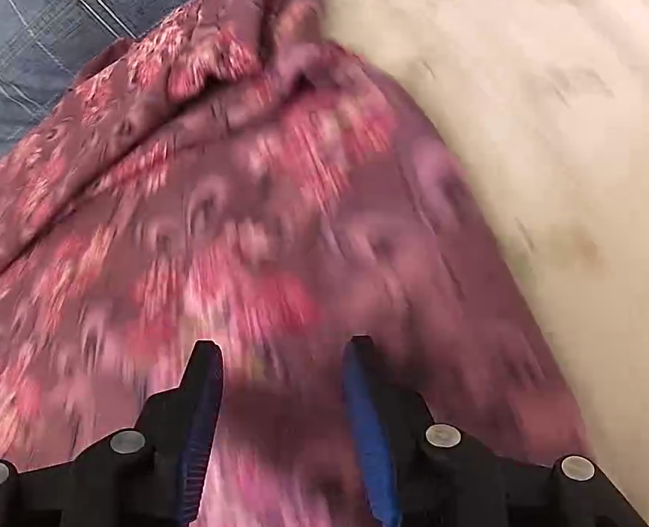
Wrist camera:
From the viewpoint of this photo, the point at (x=228, y=234) is 15.5 centimetres away.
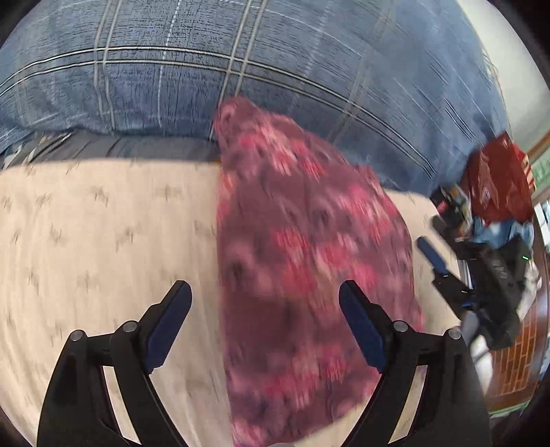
From the viewpoint of this photo, the point at (x=399, y=134) is 29.9 centimetres away.
